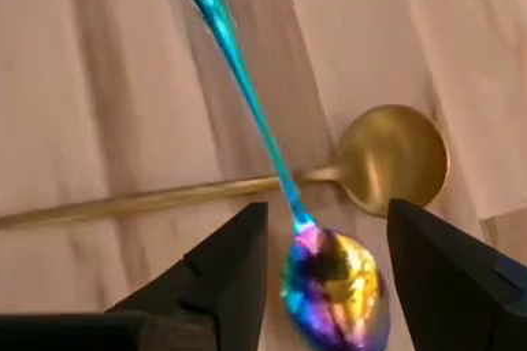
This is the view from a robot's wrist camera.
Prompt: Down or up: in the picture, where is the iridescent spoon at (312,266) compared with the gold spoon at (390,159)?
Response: down

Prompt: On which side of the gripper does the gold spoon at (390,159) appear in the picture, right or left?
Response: right

